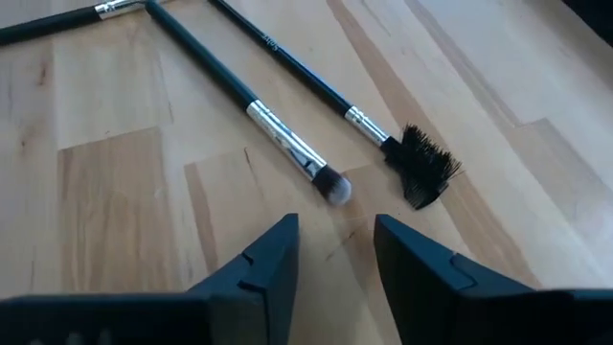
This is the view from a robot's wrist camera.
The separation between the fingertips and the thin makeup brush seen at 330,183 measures 1.6 centimetres.
